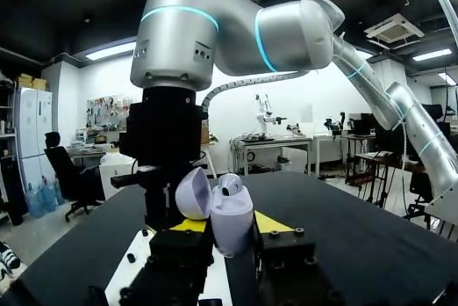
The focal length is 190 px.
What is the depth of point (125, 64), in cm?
285.7
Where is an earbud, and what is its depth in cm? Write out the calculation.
Pixel: (231, 185)
Edges: (220, 188), (240, 179)
Apparent size = √((240 − 220)² + (188 − 179)²) = 22 px
Real size ≈ 1.4 cm
Distance from the camera = focal length × real size / apparent size = 190 × 1.4 / 22 = 12.1 cm
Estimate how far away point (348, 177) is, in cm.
251.2
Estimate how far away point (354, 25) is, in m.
2.653
